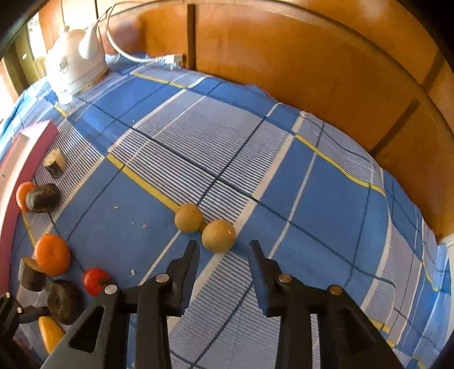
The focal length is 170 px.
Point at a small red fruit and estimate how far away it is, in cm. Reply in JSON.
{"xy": [95, 278], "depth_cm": 10.1}
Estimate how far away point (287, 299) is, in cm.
6.6
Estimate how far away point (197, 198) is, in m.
0.159
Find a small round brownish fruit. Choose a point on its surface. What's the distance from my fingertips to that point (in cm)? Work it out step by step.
Where the fingertips would meet: pixel (224, 246), depth: about 12.9 cm
Small round brownish fruit: pixel (218, 235), depth: about 12.9 cm
Forward = object depth - fingertip depth = 12.9 - 12.9 = 0.0 cm
Right of the fingertips: about -0.5 cm
Down from the fingertips: about -0.9 cm
Total distance = sqrt(forward^2 + right^2 + down^2) = sqrt(0.0^2 + (-0.5)^2 + (-0.9)^2) = 1.0 cm
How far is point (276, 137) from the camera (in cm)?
19.6
